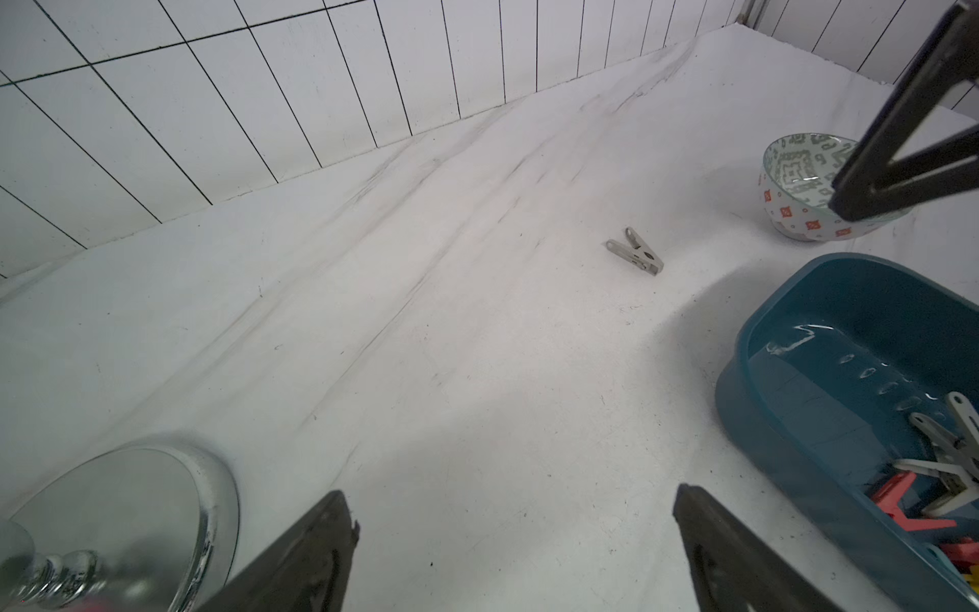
The side of the gripper that the red clothespin at (889, 495) is on is the right.
The forward offset of the red clothespin at (889, 495) from the gripper's fingertips along the gripper's pointing direction is 7.7 cm.
